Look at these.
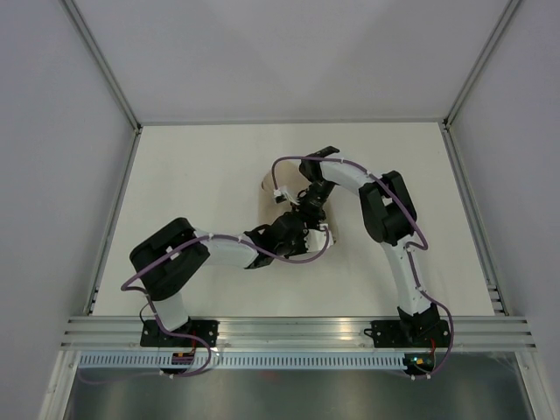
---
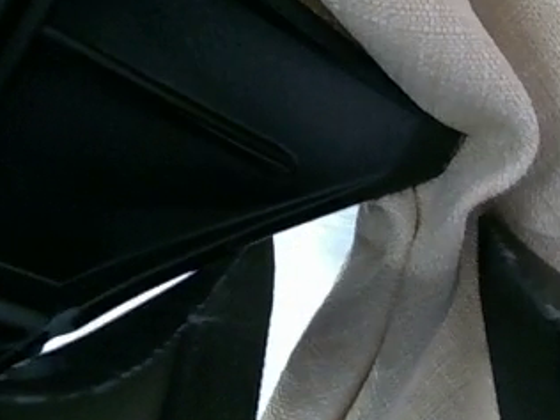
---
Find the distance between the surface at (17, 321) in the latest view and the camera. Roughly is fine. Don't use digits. eleven centimetres
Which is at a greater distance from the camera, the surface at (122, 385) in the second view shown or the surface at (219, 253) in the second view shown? the surface at (219, 253) in the second view shown
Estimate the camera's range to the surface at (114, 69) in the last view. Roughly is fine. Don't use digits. ten centimetres
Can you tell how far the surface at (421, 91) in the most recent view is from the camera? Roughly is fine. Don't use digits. thirteen centimetres
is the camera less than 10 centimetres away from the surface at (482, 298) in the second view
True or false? false
